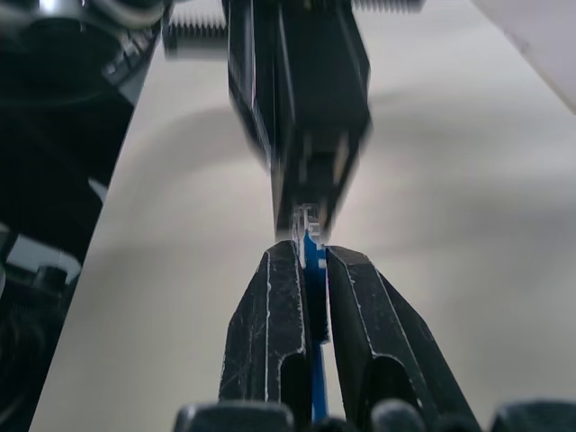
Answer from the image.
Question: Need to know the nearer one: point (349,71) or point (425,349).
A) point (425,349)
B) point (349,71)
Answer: A

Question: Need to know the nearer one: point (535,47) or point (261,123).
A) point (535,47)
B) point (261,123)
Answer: B

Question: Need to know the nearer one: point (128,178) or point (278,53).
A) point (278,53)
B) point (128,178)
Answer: A

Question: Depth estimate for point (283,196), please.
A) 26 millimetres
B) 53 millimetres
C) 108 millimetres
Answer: C

